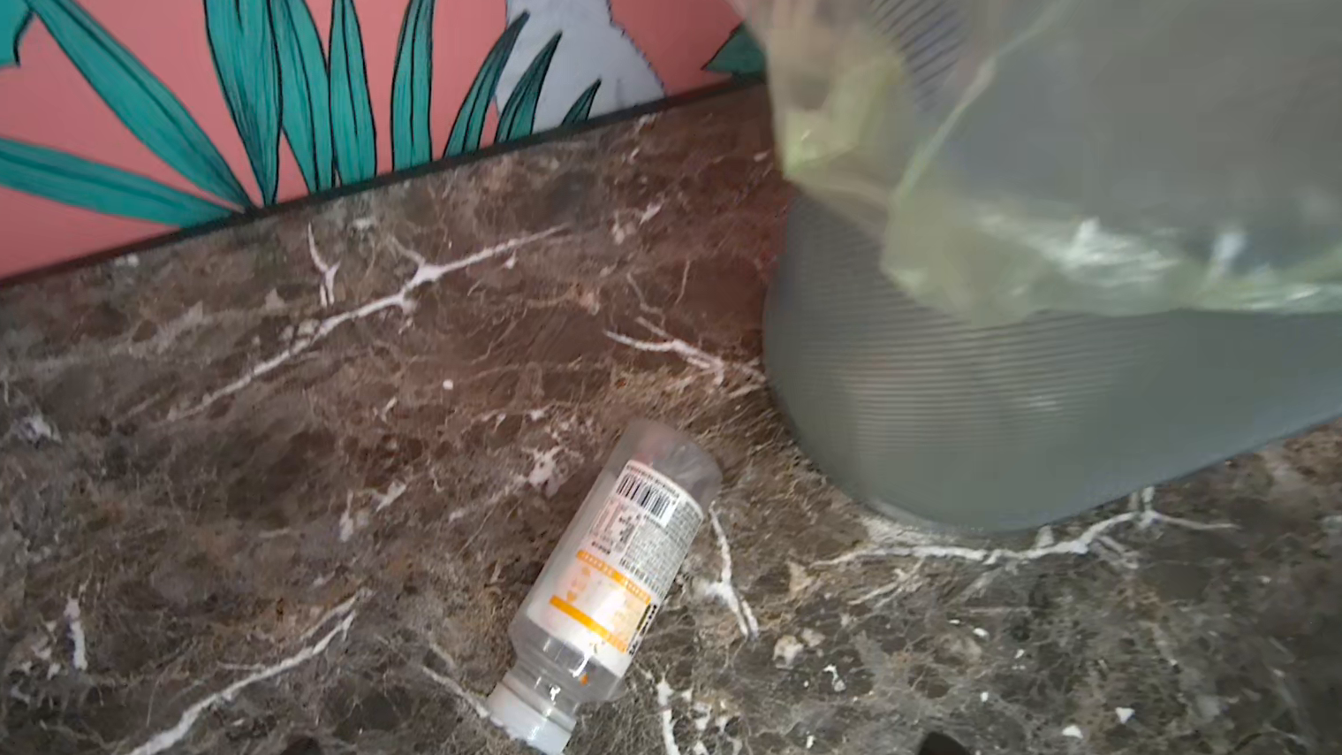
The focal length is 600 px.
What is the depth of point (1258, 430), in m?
0.20
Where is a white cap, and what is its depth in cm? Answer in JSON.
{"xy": [517, 716], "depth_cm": 25.9}
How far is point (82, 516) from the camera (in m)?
0.35
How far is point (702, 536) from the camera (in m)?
0.33
